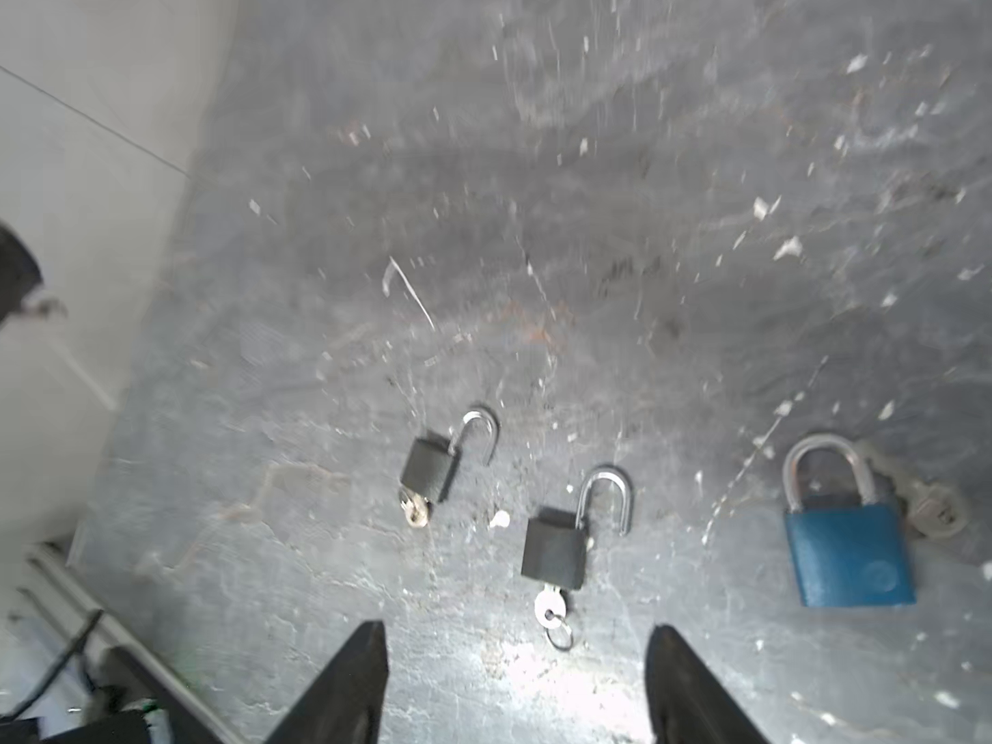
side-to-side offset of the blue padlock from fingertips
13.2 cm right
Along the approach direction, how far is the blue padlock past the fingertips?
7.0 cm
